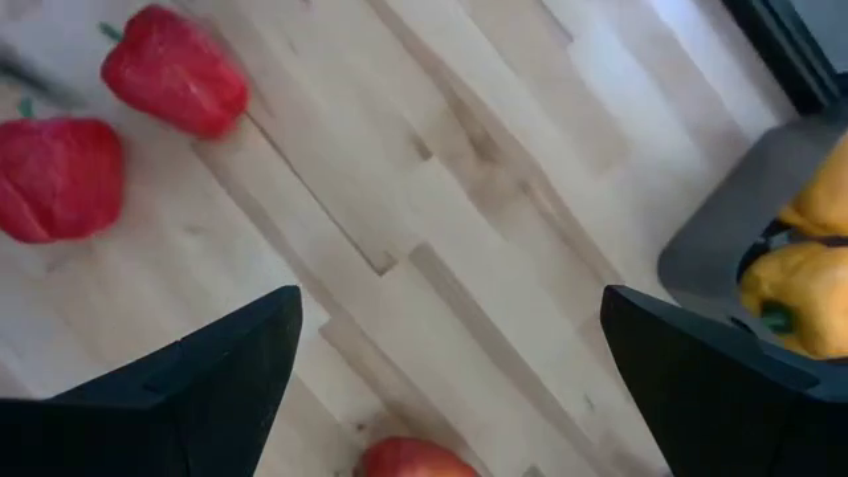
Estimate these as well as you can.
With respect to the gripper tips, the lateral displacement of the green stem seen at (104, 25) is 226 mm to the left.
Centering the claw on the red pepper seen at (168, 72) means moving it 154 mm to the left and 59 mm up.
In my own camera frame, to point at the green stem seen at (104, 25) I have to go up.
The along-axis distance from the fingertips to the yellow pepper seen at (793, 285) works out to 157 mm.
Along where the gripper points, the separation between its tips and the red pepper seen at (168, 72) is 164 mm.
The approach-axis offset between the TCP and the green stem seen at (104, 25) is 226 mm.
Seen from the wrist camera, the yellow pepper seen at (793, 285) is offset from the fingertips by 234 mm to the right.
